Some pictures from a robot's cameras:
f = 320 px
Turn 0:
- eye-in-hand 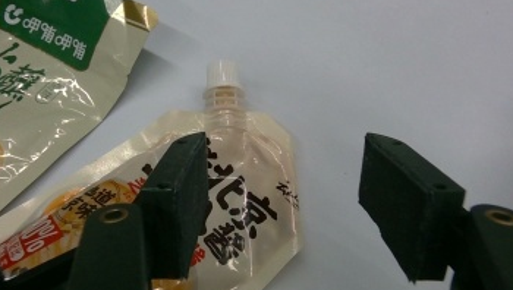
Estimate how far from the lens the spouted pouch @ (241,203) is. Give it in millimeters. 151 millimetres
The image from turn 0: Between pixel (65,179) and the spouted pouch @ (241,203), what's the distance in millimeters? 84 millimetres
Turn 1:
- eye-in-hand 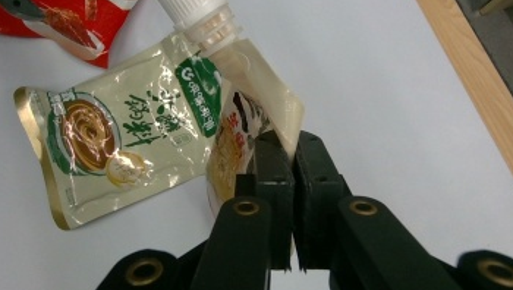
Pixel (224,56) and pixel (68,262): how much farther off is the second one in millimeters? 141 millimetres
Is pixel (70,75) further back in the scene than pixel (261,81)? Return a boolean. true
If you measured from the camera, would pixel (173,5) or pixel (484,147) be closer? pixel (173,5)
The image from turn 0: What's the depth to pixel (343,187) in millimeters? 161 millimetres
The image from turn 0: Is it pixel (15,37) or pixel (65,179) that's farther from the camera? pixel (15,37)
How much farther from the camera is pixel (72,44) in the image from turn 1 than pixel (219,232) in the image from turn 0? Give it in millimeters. 131 millimetres
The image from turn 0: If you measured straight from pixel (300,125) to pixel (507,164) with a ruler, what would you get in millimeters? 117 millimetres
